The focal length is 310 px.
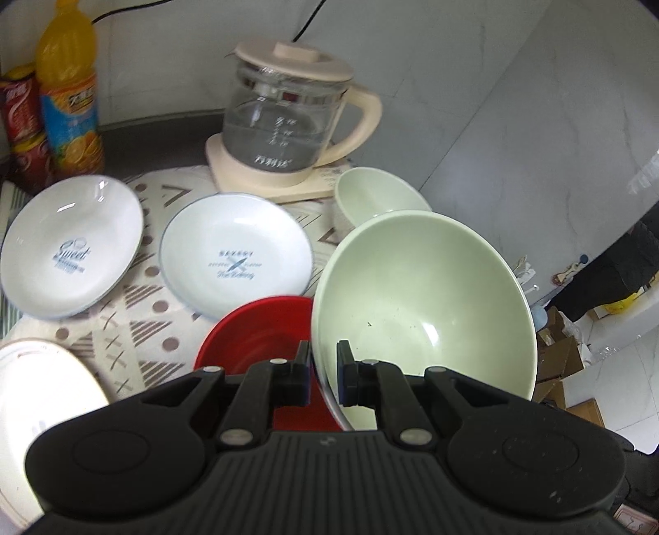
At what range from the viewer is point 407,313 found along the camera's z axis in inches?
8.77

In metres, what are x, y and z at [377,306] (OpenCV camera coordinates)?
(0.036, 0.023, 0.215)

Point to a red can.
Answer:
[24, 123]

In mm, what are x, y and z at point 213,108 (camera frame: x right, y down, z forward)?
(-185, -271, 424)

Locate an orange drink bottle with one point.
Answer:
[70, 90]

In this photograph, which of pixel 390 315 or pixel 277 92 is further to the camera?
pixel 277 92

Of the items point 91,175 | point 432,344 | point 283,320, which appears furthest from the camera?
point 91,175

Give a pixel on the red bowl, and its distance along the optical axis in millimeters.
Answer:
(263, 329), 260 millimeters

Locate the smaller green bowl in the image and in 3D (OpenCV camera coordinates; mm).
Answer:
(370, 197), at (65, -112, 435)

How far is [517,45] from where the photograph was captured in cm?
55.0

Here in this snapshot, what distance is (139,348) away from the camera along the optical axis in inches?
9.89

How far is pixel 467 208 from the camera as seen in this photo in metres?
0.93

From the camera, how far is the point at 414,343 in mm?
217

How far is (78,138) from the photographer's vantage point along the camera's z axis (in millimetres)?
254

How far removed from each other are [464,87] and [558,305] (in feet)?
3.60

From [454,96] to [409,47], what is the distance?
26.7 cm

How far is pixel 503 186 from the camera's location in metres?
0.79

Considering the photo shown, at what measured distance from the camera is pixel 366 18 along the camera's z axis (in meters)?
0.39

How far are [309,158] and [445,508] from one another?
1.287 feet

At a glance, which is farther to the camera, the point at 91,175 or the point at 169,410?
the point at 91,175

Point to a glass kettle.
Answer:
(288, 123)

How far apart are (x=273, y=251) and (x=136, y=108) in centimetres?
31.3
